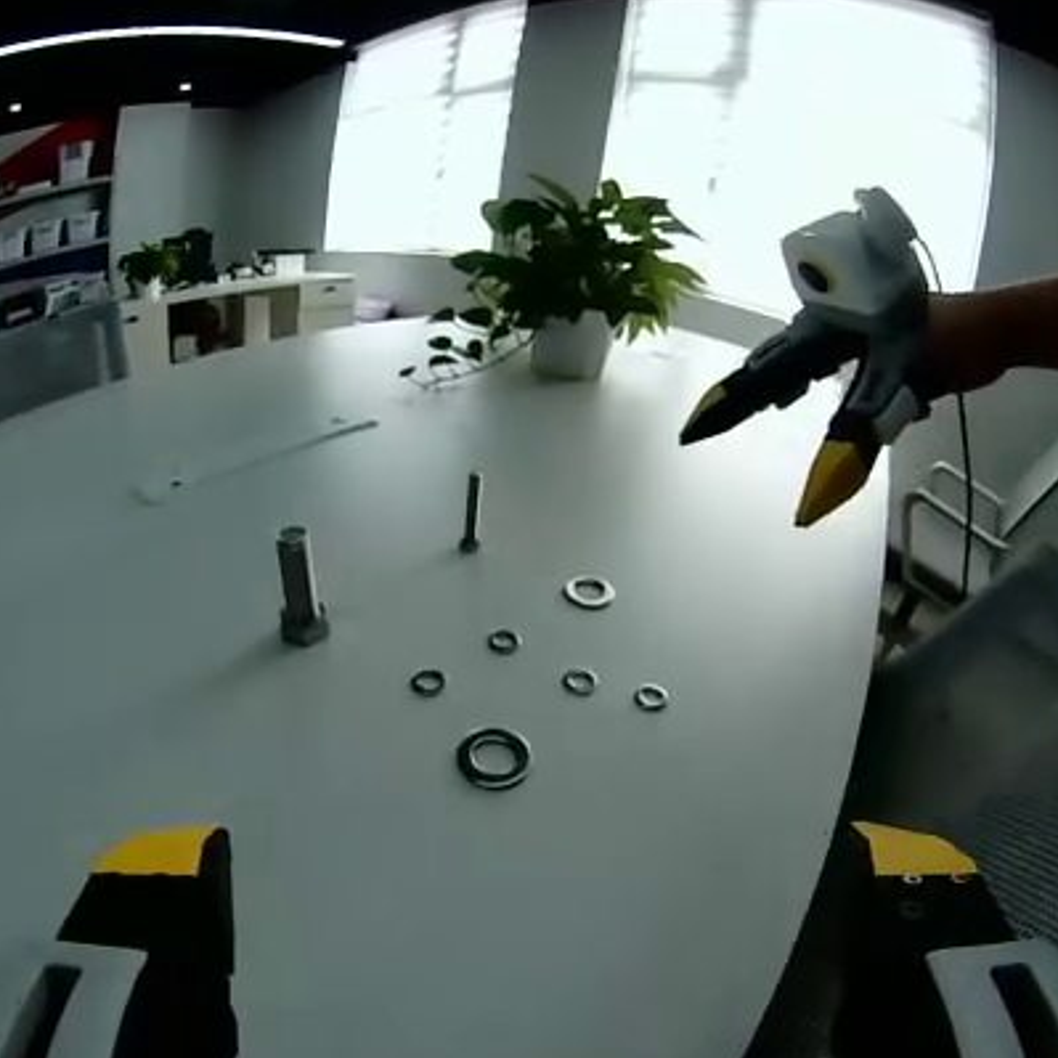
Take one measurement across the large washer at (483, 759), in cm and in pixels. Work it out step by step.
Real size ≈ 3.5 cm
Opposite edges: (457, 759), (531, 759)
Size in pixels = 531 - 457 = 74 px
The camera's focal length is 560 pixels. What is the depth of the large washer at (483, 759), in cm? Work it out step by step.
Depth = focal length * real size / size in pixels = 560 * 3.5 / 74 = 26.5 cm
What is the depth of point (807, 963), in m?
0.177
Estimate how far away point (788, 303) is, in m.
2.079
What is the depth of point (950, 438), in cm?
175.9
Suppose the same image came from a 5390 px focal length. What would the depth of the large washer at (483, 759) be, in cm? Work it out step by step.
Depth = focal length * real size / size in pixels = 5390 * 3.5 / 74 = 254.9 cm
